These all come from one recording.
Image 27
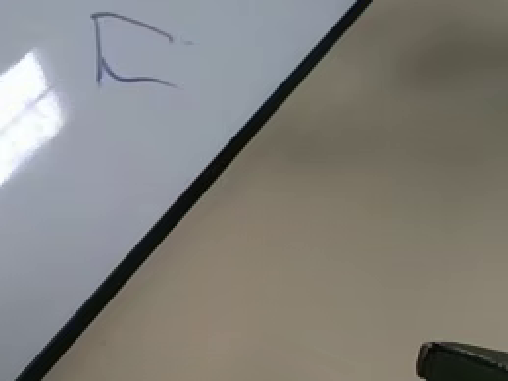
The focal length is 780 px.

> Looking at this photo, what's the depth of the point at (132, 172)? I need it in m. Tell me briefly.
0.217 metres.
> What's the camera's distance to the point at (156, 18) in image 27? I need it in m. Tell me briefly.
Its depth is about 0.243 metres.
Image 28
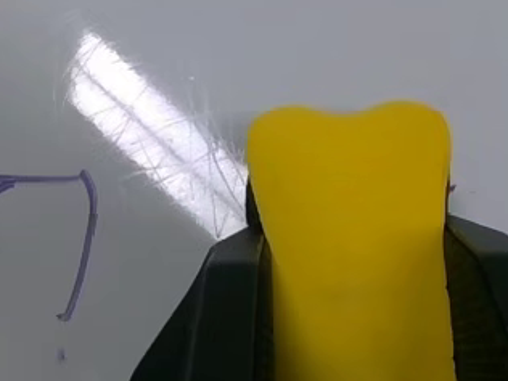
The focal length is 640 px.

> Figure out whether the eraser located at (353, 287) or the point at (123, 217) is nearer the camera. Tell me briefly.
Should be the eraser located at (353, 287).
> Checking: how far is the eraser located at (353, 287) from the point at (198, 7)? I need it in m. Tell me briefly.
Around 0.075 metres, point to point.
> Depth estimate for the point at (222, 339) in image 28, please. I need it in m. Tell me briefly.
Looks like 0.069 metres.
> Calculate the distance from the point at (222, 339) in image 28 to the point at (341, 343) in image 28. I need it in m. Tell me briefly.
My estimate is 0.023 metres.
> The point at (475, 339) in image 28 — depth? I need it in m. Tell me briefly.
Roughly 0.076 metres.
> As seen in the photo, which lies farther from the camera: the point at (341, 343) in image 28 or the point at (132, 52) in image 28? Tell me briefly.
The point at (132, 52) in image 28 is deeper.
